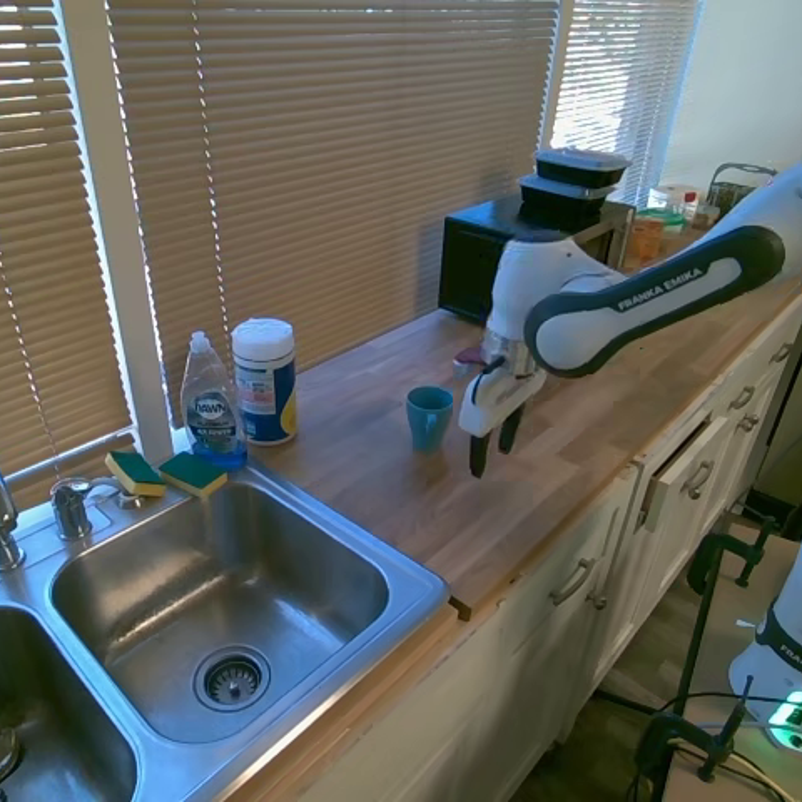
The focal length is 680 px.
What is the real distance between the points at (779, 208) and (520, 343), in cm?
30.9
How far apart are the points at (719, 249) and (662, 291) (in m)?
0.061
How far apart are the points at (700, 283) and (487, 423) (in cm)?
31.3
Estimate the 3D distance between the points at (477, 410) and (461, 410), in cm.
2.2
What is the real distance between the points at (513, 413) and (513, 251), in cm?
27.2
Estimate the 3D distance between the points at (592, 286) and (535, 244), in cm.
8.7
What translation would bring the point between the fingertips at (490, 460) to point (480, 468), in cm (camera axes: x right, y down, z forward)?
-2.6, 0.8, -4.4
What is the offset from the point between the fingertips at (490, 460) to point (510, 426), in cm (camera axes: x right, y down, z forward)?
3.1, -5.0, 0.3
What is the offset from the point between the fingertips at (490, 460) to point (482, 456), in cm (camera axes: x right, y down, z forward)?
-2.7, -1.0, -5.9
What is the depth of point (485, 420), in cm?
88.6
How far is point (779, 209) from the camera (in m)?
0.638
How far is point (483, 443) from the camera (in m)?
0.939
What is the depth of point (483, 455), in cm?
95.3
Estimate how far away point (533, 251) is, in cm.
81.5
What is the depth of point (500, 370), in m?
0.896
